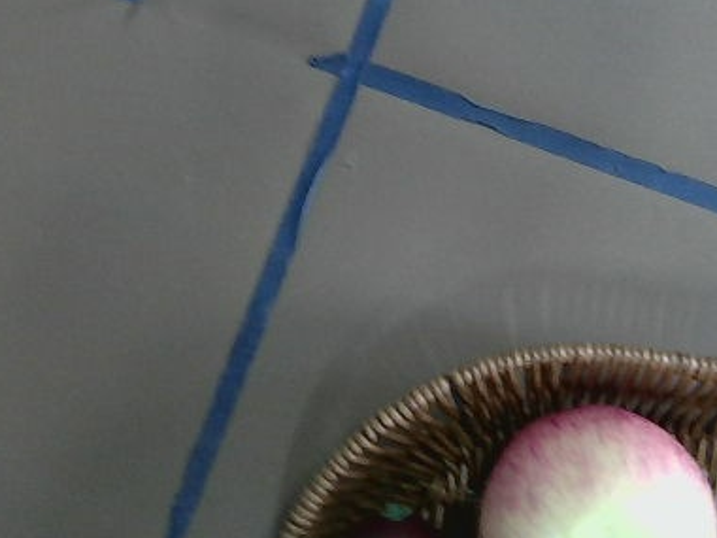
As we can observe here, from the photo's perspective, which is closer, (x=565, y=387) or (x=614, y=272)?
(x=565, y=387)

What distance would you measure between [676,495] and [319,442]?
0.143 meters

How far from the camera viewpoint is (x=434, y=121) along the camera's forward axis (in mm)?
348

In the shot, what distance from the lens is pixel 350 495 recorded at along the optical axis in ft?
1.049

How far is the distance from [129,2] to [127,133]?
0.171 feet

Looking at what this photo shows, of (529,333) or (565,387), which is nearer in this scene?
(565,387)

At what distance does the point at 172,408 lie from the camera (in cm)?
36.4

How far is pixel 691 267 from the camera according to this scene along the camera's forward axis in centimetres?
34.7

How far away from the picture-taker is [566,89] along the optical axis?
34.4 centimetres

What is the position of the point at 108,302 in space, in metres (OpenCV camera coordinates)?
(-0.100, 0.013, 0.362)

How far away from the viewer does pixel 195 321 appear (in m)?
0.361

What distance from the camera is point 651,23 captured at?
0.339 metres

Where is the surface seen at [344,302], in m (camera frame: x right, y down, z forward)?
(-0.006, 0.014, 0.356)

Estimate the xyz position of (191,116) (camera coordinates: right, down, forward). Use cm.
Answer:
(-6.7, -6.2, 35.3)

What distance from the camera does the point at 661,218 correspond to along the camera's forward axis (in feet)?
1.135

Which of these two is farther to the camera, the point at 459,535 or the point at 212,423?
the point at 212,423

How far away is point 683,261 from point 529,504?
4.93 inches

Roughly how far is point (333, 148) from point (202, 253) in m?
0.067

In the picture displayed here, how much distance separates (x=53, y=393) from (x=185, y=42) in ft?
0.494

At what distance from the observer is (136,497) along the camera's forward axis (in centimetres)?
36.8

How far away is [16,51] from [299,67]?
113mm
